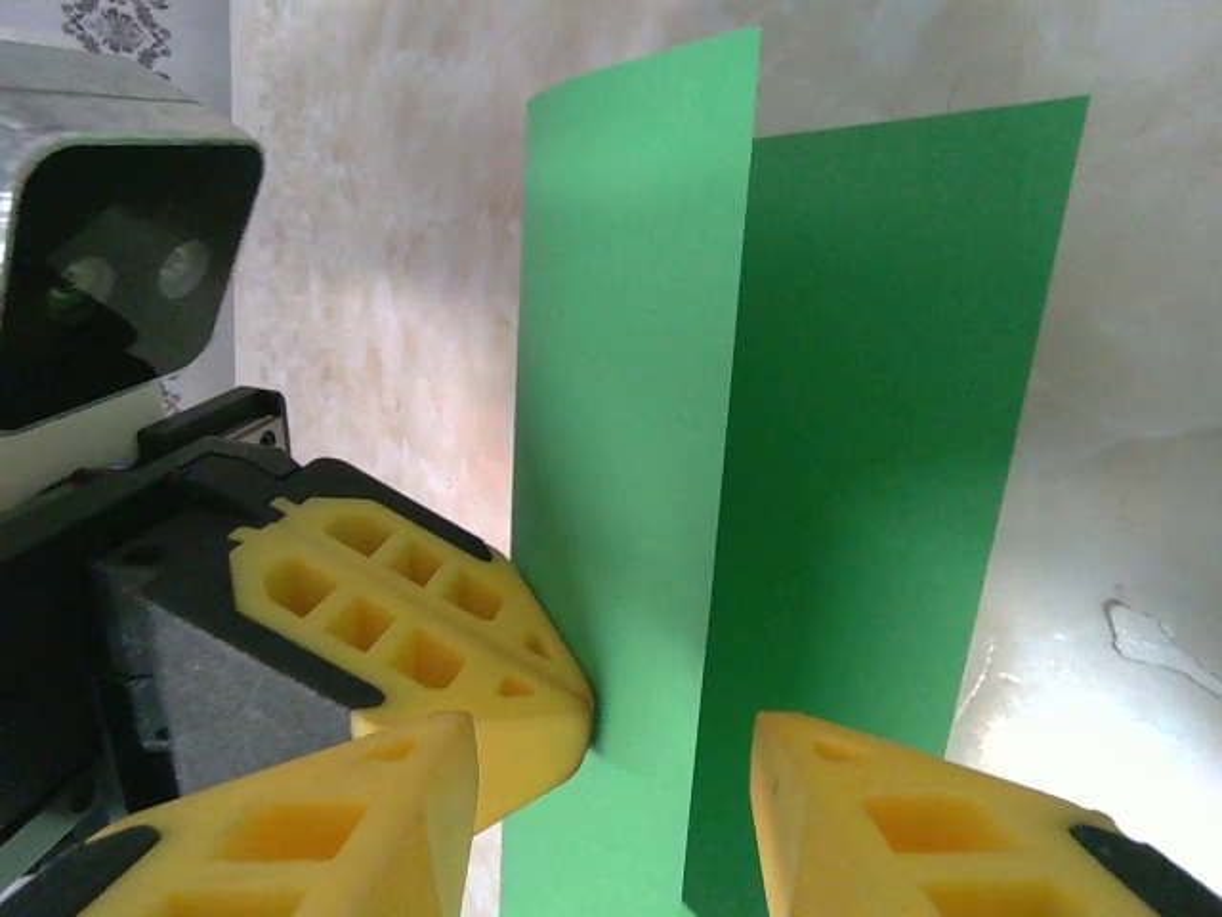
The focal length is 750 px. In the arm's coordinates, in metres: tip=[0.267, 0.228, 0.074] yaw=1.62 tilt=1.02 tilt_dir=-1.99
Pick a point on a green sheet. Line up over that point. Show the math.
Green sheet: at (694, 440)
Where the gripper would land: (904, 661)
Gap right in the picture ≈ -0.004 m
Gap up in the picture ≈ 0.038 m
Picture right, in the arm's axes = (cos(yaw), sin(yaw)) = (cos(1.62), sin(1.62)) = (-0.049, 0.999)
Picture up, in the arm's axes = (-sin(yaw), cos(yaw)) = (-0.999, -0.049)
Move = gap right × picture right + gap up × picture up = -0.004 × (-0.049, 0.999) + 0.038 × (-0.999, -0.049) = (-0.038, -0.006) m
Goal = tip + move = (0.267, 0.228) + (-0.038, -0.006) = (0.229, 0.222) m
Length of the move = √((-0.038)² + (-0.006)²) = 0.038 m
Lined up before moving (within 0.02 m)? 0.038 ≥ 0.02, so no
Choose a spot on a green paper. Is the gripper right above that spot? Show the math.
Green paper: at (902, 249)
Where the gripper would land: (904, 661)
Gap right in the picture ≈ -0.002 m
Gap up in the picture ≈ 0.069 m
Picture right, in the arm's axes = (cos(yaw), sin(yaw)) = (cos(1.62), sin(1.62)) = (-0.049, 0.999)
Picture up, in the arm's axes = (-sin(yaw), cos(yaw)) = (-0.999, -0.049)
Move = gap right × picture right + gap up × picture up = -0.002 × (-0.049, 0.999) + 0.069 × (-0.999, -0.049) = (-0.069, -0.005) m
Goal = tip + move = (0.267, 0.228) + (-0.069, -0.005) = (0.198, 0.223) m
Length of the move = √((-0.069)² + (-0.005)²) = 0.069 m
Lined up (within 0.02 m)? 0.069 ≥ 0.02, so no
